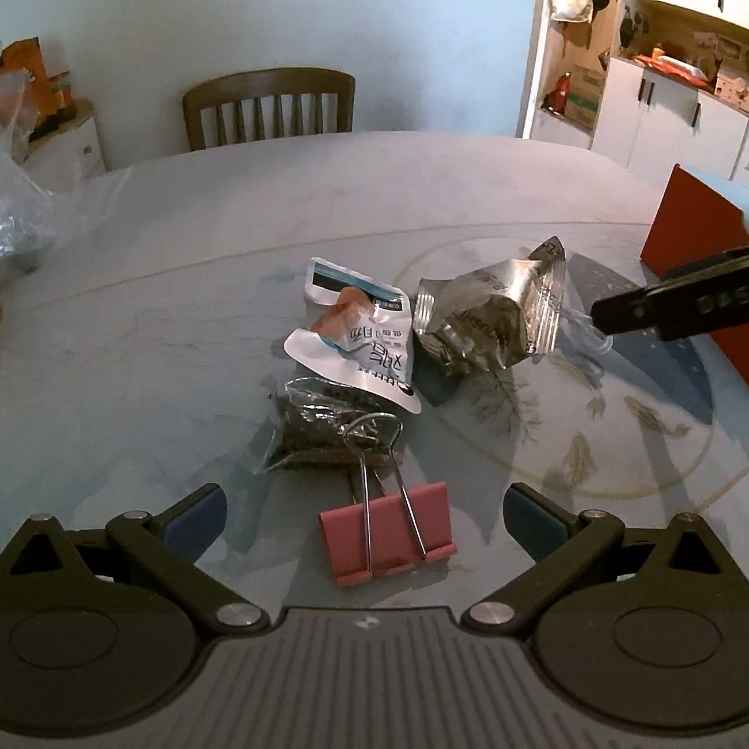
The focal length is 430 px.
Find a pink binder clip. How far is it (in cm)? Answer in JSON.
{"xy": [410, 524], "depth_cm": 15.2}
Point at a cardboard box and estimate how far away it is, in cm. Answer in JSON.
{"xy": [586, 84], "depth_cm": 191.5}
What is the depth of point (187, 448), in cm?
18.4
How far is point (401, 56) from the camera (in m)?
0.921
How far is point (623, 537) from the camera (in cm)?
8.0
